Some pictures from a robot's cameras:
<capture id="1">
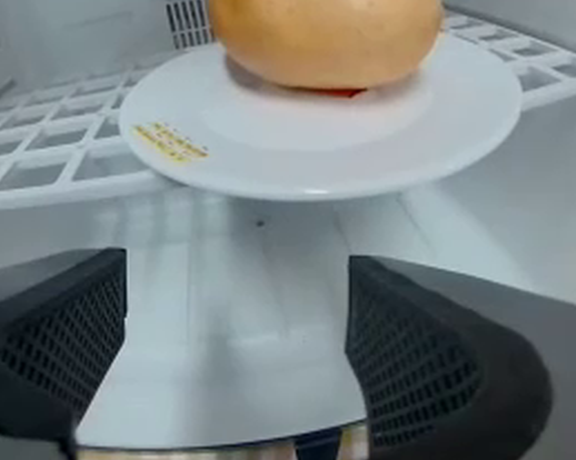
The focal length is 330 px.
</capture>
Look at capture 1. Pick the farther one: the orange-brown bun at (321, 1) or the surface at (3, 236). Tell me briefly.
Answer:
The farther one is the surface at (3, 236).
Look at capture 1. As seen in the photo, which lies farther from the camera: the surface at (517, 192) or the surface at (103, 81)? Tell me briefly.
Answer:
It would be the surface at (517, 192).
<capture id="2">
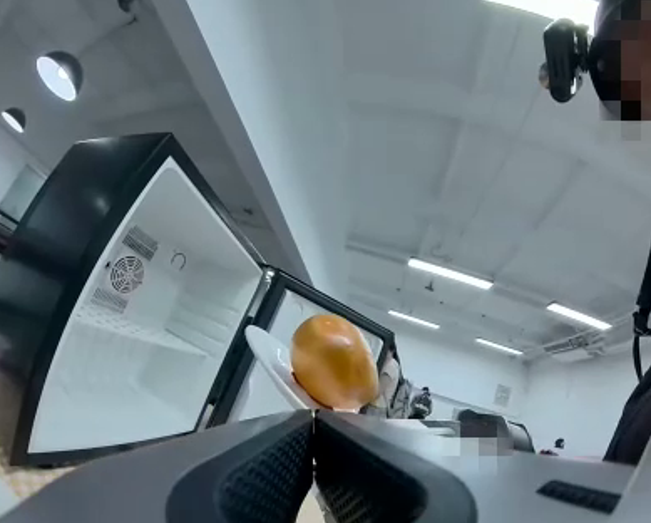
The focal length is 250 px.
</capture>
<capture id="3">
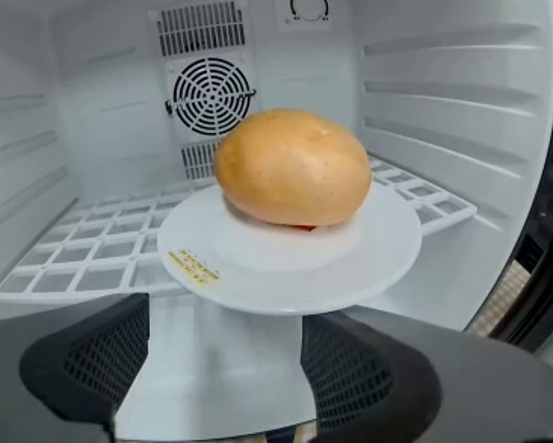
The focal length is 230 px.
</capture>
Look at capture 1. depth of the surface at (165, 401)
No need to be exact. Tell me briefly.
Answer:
Estimated at 218 mm.
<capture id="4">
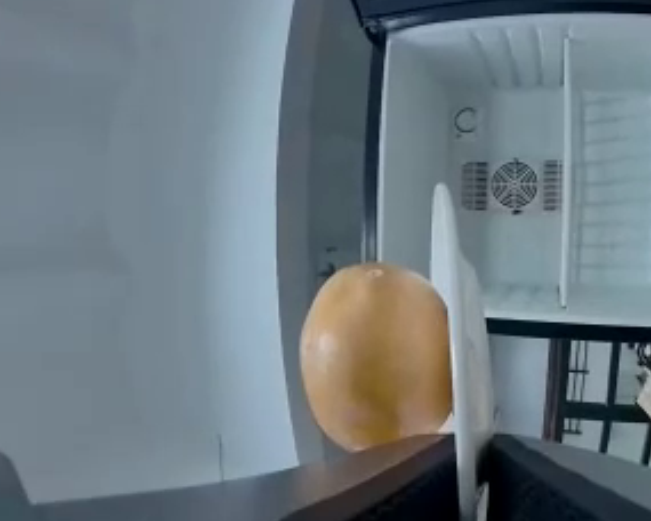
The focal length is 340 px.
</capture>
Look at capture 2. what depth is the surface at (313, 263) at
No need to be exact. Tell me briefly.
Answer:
Looks like 3444 mm.
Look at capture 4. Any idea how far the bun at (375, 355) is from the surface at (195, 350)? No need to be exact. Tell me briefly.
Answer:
Roughly 2214 mm in a straight line.
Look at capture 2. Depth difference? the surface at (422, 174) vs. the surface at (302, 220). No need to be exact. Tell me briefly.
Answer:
Depth difference is 491 mm.
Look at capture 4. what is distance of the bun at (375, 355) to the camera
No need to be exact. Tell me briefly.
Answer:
The camera is 116 mm from the bun at (375, 355).
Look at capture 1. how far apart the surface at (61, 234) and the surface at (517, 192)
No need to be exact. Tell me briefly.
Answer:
Roughly 361 mm.
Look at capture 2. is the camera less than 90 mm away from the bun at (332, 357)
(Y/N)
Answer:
N
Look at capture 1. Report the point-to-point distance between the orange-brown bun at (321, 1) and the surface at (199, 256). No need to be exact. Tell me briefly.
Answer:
I'd say 249 mm.
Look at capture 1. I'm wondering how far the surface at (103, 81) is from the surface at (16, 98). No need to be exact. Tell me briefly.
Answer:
Around 67 mm, point to point.
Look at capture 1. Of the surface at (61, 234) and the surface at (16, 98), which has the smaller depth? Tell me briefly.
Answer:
Should be the surface at (16, 98).
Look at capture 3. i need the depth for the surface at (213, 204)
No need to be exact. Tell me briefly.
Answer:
Around 152 mm.
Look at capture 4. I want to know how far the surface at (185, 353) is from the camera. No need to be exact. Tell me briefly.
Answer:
Approximately 2183 mm.
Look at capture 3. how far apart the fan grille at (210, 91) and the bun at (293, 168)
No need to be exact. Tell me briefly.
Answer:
That's roughly 155 mm.
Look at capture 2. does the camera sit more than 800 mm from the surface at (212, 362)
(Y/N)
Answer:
N
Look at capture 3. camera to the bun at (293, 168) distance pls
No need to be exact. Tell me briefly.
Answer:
Looks like 111 mm.
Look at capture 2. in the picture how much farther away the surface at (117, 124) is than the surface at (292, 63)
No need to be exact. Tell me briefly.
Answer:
Around 1150 mm, I think.
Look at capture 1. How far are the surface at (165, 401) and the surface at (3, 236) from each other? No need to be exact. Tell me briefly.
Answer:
roughly 152 mm
